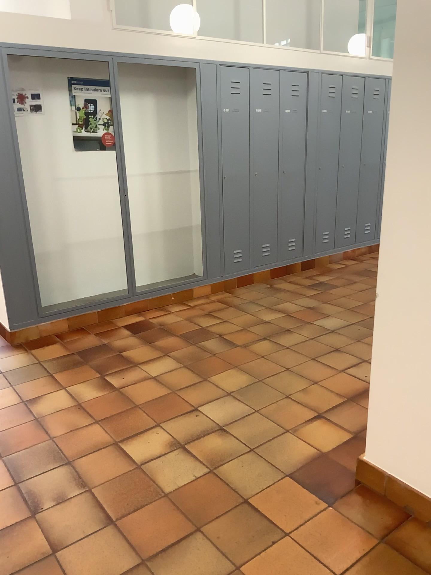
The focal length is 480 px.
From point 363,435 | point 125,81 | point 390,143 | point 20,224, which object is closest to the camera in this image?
point 390,143

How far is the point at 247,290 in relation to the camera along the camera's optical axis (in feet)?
16.0

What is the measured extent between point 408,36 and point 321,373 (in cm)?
208

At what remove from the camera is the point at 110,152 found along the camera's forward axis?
4281 mm

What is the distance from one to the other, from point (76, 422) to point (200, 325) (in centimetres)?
153

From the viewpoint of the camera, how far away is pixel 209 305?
4.46m

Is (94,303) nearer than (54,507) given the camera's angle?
No

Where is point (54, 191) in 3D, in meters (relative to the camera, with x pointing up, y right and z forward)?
(0.78, -1.39, 4.11)

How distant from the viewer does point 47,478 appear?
87.6 inches

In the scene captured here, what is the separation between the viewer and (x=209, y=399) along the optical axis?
287cm

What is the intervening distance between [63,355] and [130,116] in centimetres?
221

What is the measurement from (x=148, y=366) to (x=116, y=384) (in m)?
0.30

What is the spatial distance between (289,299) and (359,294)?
670 millimetres

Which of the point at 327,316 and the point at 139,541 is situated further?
the point at 327,316

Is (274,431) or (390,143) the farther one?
(274,431)

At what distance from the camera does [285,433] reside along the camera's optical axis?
8.25 ft

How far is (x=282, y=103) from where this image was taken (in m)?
4.95

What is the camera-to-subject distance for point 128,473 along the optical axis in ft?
7.35

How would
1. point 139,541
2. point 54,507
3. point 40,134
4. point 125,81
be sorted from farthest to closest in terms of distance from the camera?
1. point 125,81
2. point 40,134
3. point 54,507
4. point 139,541

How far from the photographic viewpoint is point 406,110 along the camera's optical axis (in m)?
1.65

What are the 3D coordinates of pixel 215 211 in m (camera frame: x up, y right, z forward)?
(0.70, 0.01, 4.74)

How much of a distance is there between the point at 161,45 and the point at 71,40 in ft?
2.59

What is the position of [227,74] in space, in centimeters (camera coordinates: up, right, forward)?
(194, 11, 447)
